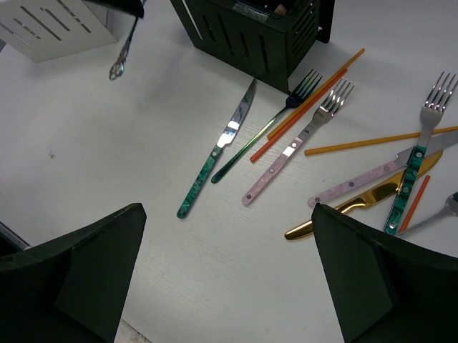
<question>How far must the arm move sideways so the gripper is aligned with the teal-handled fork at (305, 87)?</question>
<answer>right by 11 cm</answer>
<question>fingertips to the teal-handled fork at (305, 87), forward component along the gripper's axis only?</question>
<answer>~27 cm</answer>
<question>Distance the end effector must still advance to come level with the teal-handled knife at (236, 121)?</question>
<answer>~24 cm</answer>
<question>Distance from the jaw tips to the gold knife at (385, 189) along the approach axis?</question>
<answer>~12 cm</answer>
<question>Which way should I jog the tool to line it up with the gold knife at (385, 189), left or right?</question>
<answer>right</answer>
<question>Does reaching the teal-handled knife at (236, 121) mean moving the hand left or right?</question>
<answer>right</answer>
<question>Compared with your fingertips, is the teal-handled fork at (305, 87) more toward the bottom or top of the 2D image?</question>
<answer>top</answer>
